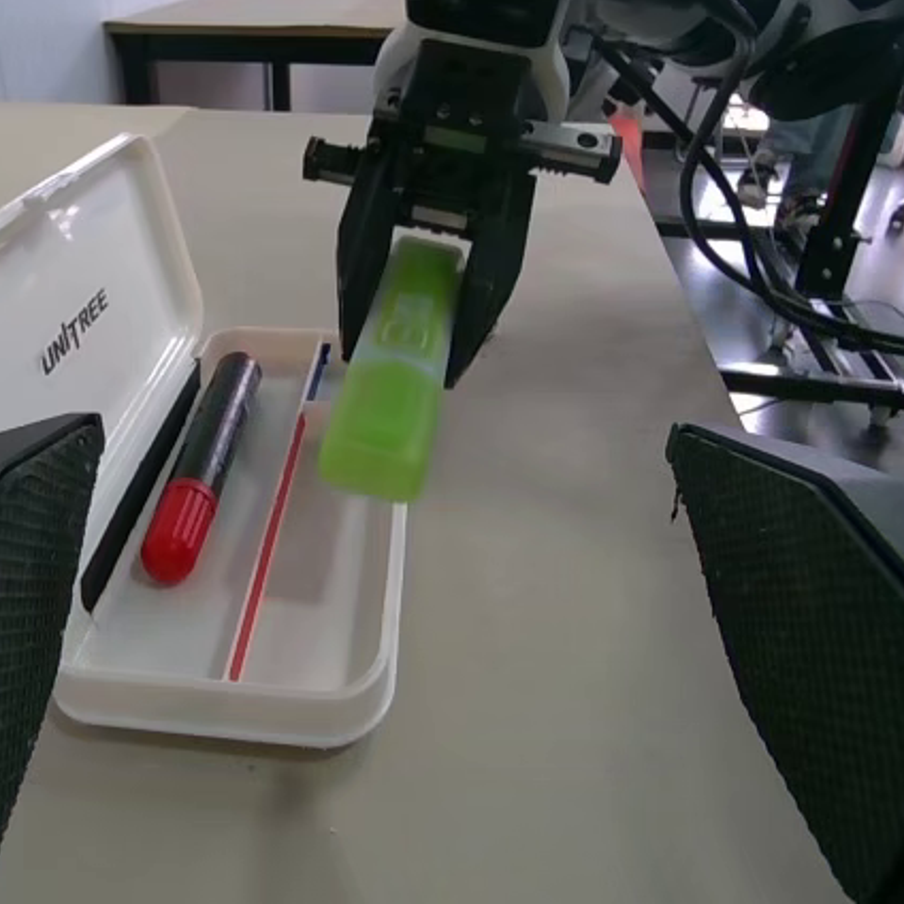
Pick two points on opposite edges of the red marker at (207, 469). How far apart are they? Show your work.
True size ≈ 1.7 cm
Opposite edges: (178, 458), (225, 477)
Size in pixels = √((225 − 178)² + (477 − 458)²) = 51 px
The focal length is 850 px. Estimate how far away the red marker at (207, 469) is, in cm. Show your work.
Distance from the camera = focal length × true size ÷ size in pixels = 850 × 1.7 ÷ 51 = 28.3 cm
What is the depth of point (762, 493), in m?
0.082
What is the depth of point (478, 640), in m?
0.227
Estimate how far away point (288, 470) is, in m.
0.291
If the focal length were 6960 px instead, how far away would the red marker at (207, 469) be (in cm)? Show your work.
Distance from the camera = focal length × true size ÷ size in pixels = 6960 × 1.7 ÷ 51 = 232.0 cm
